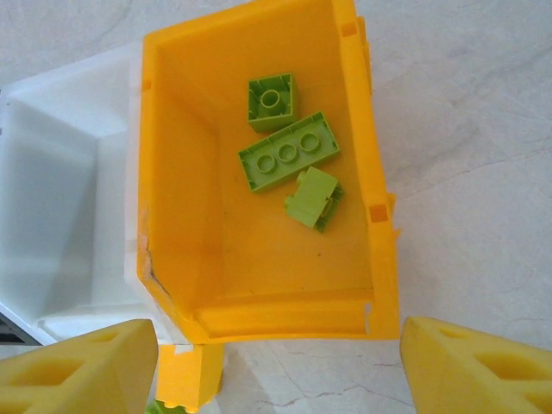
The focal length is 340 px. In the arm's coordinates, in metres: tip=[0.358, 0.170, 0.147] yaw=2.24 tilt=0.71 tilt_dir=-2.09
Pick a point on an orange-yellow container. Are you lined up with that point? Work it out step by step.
Orange-yellow container: at (172, 191)
Going straight down, the gripper lands at: (329, 306)
Offset right in the image ≈ -0.080 m
Offset up in the image ≈ 0.063 m
Image right, in the arm's axes = (cos(yaw), sin(yaw)) = (cos(2.24), sin(2.24)) = (-0.620, 0.784)
Image up, in the arm's axes = (-sin(yaw), cos(yaw)) = (-0.784, -0.620)
Move = offset right × image right + offset up × image up = -0.080 × (-0.620, 0.784) + 0.063 × (-0.784, -0.620) = (0.000, -0.102) m
New position = tip + move = (0.358, 0.170) + (0.000, -0.102) = (0.358, 0.068) m
Distance to move = √(0.000² + (-0.102)²) = 0.102 m
Lined up (within 0.02 m)? 0.102 ≥ 0.02, so no
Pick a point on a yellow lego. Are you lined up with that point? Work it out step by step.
Yellow lego: at (191, 380)
Going straight down, the gripper lands at: (329, 306)
Offset right in the image ≈ -0.090 m
Offset up in the image ≈ -0.048 m
Image right, in the arm's axes = (cos(yaw), sin(yaw)) = (cos(2.24), sin(2.24)) = (-0.620, 0.784)
Image up, in the arm's axes = (-sin(yaw), cos(yaw)) = (-0.784, -0.620)
Move = offset right × image right + offset up × image up = -0.090 × (-0.620, 0.784) + (-0.048) × (-0.784, -0.620) = (0.093, -0.041) m
New position = tip + move = (0.358, 0.170) + (0.093, -0.041) = (0.451, 0.129) m
Distance to move = √(0.093² + (-0.041)²) = 0.102 m
Lined up (within 0.02 m)? 0.102 ≥ 0.02, so no
